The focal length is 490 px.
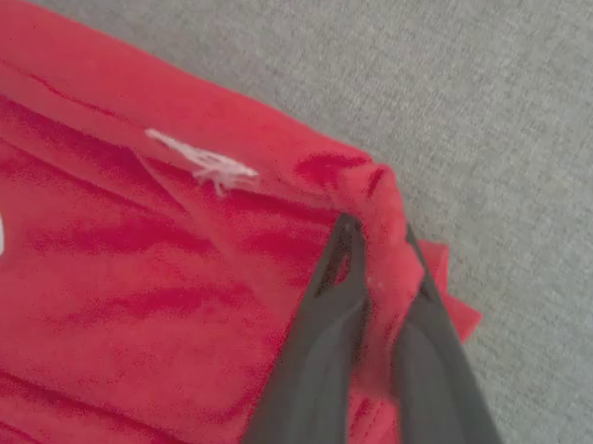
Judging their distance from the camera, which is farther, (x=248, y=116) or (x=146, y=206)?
(x=146, y=206)

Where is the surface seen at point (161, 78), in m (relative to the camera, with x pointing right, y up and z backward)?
(-0.037, 0.040, -0.137)

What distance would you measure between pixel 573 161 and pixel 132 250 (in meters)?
0.146

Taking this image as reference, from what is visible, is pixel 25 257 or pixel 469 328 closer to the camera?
pixel 469 328

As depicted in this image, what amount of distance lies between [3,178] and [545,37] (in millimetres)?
189

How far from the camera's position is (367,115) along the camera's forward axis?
0.519 ft

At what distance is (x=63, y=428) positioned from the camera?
0.161m

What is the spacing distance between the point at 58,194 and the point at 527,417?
0.164 m

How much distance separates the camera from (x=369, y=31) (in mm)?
160

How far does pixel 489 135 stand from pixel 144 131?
10.7 cm

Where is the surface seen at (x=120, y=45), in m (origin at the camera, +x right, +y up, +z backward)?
(-0.050, 0.051, -0.143)

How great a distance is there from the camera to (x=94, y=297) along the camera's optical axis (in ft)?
0.538

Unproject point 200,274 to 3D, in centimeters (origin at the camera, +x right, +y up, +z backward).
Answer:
(-2.9, -1.6, -16.0)

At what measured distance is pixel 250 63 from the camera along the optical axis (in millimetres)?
164

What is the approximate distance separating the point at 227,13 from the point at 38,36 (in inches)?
2.28

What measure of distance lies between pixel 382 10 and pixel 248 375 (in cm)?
12.7

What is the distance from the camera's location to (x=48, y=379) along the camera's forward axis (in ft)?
0.539

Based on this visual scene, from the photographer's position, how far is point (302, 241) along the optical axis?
0.489 feet

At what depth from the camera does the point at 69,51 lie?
14.1cm

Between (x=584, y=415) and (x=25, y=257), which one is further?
(x=25, y=257)

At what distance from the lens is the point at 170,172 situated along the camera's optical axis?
0.155m
